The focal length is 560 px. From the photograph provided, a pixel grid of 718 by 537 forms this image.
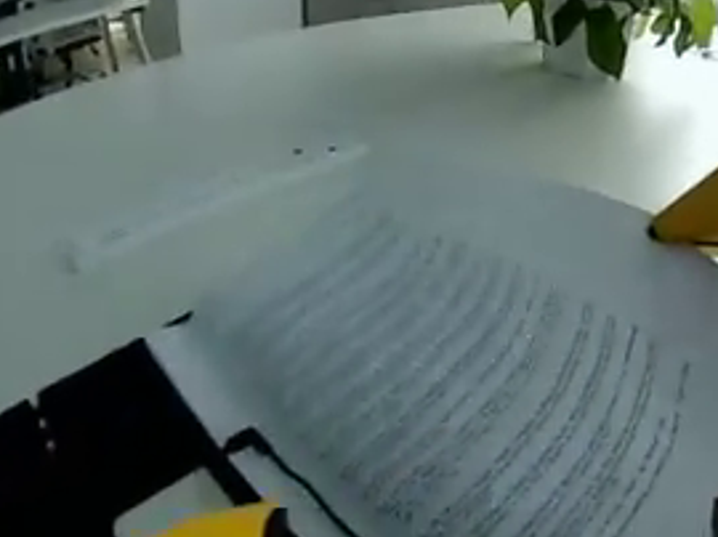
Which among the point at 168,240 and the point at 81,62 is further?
the point at 81,62

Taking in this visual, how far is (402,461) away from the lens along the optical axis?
0.226 meters

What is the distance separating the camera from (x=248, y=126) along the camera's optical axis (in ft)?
2.011

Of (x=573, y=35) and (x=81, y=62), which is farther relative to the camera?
(x=81, y=62)

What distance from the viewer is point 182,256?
400 mm

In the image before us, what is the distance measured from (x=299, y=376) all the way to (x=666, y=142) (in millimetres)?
497

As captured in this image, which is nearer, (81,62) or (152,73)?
(152,73)

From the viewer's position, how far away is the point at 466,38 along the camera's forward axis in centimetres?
97.9

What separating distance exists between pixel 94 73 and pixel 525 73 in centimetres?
382.8

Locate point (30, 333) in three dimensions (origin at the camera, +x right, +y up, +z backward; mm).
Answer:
(-230, -44, -337)

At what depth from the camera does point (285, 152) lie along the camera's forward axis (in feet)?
1.786

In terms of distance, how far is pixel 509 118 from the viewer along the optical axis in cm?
60.6

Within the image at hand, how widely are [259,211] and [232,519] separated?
36.5 centimetres

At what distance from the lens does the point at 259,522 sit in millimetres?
100

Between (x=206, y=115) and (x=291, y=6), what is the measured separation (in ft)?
8.413

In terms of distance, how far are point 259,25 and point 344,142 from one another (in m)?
2.600

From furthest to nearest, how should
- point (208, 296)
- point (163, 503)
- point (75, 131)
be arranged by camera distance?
point (75, 131) → point (208, 296) → point (163, 503)

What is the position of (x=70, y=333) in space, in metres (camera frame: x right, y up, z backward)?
(-0.195, -0.043, -0.336)

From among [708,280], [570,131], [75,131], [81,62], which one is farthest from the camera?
[81,62]

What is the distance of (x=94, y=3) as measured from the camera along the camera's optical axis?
7.265ft

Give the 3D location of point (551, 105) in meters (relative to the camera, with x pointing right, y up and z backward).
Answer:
(0.233, 0.205, -0.645)

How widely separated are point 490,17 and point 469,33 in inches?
9.04

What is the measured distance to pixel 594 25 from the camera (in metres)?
0.645
